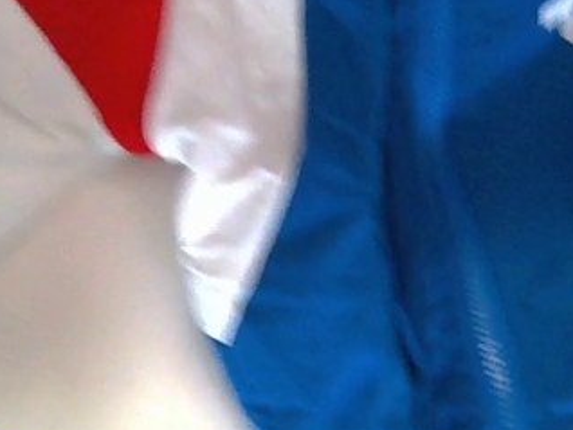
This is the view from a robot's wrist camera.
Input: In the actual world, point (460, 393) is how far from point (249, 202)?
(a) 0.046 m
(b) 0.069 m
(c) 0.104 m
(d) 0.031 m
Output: (c)
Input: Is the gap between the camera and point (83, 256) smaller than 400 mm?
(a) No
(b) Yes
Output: (b)
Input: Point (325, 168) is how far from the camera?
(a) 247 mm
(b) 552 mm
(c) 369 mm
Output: (a)
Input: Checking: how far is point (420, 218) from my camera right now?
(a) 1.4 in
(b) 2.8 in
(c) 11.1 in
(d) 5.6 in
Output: (c)
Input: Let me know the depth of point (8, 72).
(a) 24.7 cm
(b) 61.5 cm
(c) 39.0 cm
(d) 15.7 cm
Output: (a)
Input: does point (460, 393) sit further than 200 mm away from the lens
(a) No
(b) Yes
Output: (b)
